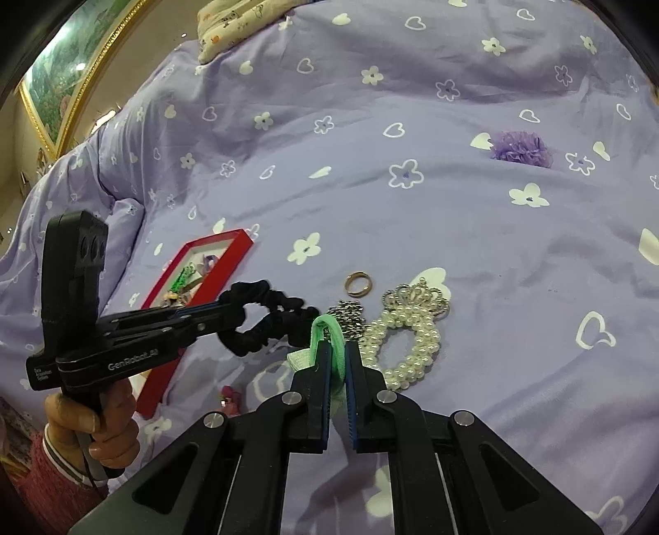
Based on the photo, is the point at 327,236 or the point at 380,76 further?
the point at 380,76

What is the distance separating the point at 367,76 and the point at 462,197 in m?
0.34

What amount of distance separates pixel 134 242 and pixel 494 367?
0.98 metres

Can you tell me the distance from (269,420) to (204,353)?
0.22 metres

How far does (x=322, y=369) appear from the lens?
97 mm

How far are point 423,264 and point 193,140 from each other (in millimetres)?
609

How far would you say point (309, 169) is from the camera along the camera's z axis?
38.2 cm

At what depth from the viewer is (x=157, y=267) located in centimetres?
48.4

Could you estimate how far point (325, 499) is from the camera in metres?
0.11

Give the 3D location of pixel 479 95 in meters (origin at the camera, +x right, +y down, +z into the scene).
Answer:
(0.244, -0.316, 0.287)

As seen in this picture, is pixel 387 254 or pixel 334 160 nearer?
pixel 387 254

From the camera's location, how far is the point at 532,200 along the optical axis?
0.587 feet

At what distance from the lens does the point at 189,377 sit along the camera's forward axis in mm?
227

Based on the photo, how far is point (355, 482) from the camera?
0.356 feet

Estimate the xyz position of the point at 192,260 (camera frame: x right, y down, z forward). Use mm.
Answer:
(-278, -44, 440)

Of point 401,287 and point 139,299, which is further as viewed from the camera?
point 139,299

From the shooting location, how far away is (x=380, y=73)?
34.4 cm
